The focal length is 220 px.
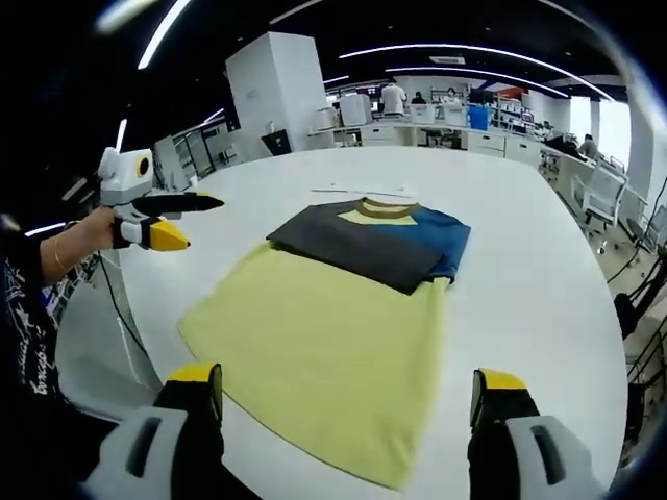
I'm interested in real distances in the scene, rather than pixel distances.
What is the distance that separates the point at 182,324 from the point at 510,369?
0.45m

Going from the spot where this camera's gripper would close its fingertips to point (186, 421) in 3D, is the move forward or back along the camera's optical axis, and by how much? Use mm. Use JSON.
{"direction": "back", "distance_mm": 78}

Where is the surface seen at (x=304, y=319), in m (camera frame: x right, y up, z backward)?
(-0.047, -0.063, -0.259)

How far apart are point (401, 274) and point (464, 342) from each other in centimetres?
12.1

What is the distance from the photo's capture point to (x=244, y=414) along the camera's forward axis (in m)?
0.17

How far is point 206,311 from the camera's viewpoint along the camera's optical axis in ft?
0.96

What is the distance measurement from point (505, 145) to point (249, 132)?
10.875 feet

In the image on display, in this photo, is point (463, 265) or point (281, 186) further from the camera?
point (281, 186)

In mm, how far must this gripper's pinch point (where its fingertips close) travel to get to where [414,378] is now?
90

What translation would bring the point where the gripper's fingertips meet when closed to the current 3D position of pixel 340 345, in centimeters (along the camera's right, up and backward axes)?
(-1.5, -2.7, -9.6)

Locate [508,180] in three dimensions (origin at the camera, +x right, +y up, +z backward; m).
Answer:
(0.506, 0.268, -0.498)

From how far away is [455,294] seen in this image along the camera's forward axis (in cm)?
24.5

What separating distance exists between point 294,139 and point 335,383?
2.98 m

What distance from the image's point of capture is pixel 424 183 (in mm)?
521

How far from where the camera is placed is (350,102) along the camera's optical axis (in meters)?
1.95

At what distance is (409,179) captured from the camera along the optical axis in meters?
0.56

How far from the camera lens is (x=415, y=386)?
174mm

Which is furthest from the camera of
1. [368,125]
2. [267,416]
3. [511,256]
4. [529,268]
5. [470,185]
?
[368,125]

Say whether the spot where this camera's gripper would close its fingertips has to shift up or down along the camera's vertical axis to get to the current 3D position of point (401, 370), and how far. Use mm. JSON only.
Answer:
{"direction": "down", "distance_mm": 43}

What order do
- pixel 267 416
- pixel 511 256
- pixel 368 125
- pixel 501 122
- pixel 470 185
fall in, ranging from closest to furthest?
pixel 267 416, pixel 511 256, pixel 470 185, pixel 368 125, pixel 501 122

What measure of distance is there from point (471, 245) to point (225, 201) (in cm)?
81.1

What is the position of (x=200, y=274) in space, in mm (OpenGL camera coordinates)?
(-291, -14, -379)

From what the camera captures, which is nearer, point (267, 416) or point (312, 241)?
point (267, 416)

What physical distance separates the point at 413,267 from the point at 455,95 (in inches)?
267.07

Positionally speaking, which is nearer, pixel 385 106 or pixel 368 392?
pixel 368 392

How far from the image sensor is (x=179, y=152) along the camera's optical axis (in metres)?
4.38

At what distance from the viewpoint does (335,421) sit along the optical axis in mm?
162
